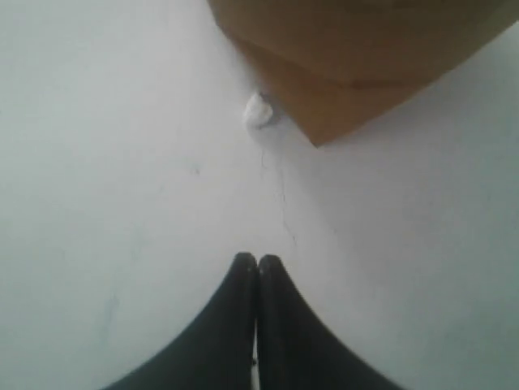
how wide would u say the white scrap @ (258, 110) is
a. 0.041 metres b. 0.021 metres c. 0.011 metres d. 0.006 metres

b.

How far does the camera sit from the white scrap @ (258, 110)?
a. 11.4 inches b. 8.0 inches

a.

